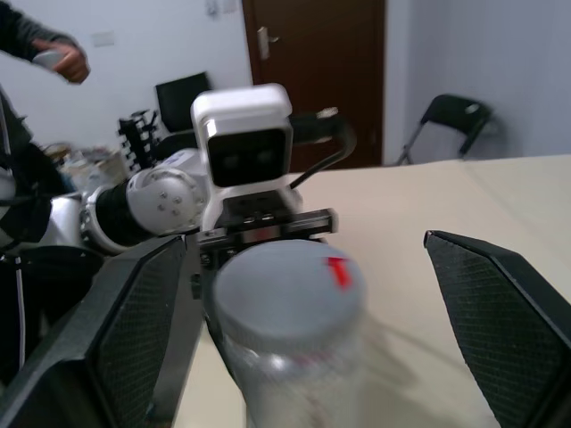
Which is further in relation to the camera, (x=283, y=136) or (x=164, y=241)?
(x=283, y=136)

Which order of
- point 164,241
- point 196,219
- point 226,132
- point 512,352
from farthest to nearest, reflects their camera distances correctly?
point 196,219 → point 226,132 → point 164,241 → point 512,352

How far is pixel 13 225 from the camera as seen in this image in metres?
0.285

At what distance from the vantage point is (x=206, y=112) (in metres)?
0.165

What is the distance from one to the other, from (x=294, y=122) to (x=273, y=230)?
59mm

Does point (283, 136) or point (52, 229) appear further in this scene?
point (52, 229)

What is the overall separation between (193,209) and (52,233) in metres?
0.132

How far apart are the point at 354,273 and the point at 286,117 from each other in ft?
0.290

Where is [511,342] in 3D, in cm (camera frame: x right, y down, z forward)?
(4.5, 2.6, 6.7)

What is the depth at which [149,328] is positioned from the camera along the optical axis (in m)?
0.075

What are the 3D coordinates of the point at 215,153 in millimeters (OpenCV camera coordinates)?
(-30, -28, 173)

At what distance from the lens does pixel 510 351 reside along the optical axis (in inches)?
2.65

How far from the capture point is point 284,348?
0.327ft

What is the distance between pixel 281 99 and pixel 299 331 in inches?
4.45

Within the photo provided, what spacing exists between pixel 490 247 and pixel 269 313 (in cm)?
6.0

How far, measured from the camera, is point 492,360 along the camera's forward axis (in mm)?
73

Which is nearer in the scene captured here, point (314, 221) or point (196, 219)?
point (314, 221)

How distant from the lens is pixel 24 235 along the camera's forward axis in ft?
0.957

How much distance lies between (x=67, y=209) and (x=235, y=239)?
0.219m

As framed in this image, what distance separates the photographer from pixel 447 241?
92 millimetres

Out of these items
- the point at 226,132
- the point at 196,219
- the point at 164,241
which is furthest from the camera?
the point at 196,219

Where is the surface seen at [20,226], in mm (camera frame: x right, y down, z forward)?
(-212, 13, 289)

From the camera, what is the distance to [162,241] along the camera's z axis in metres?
0.089
